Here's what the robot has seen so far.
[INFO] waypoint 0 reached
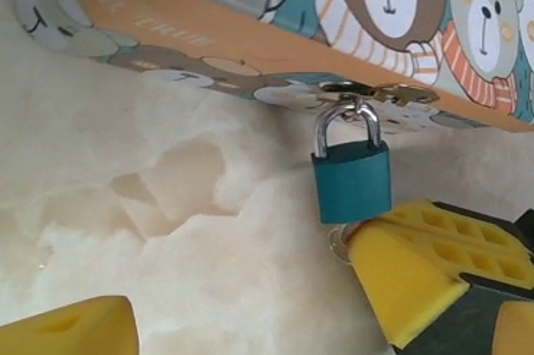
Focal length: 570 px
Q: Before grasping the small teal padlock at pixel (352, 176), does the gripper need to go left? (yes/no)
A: no
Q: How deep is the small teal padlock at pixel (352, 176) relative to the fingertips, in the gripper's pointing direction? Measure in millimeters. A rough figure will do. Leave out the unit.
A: 83
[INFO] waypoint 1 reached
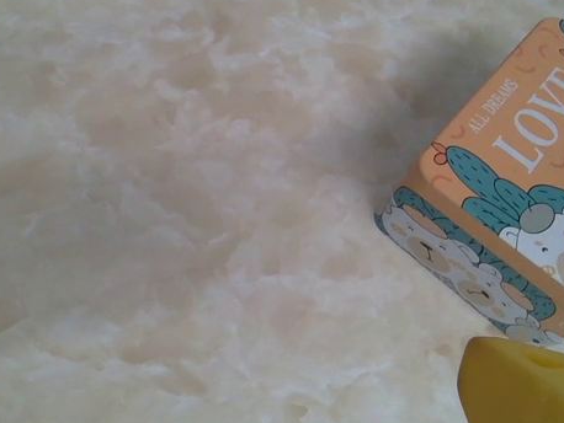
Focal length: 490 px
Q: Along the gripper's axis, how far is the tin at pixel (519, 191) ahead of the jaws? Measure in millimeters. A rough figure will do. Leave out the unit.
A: 157
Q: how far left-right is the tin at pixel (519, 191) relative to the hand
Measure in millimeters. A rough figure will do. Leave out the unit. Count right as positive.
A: +158
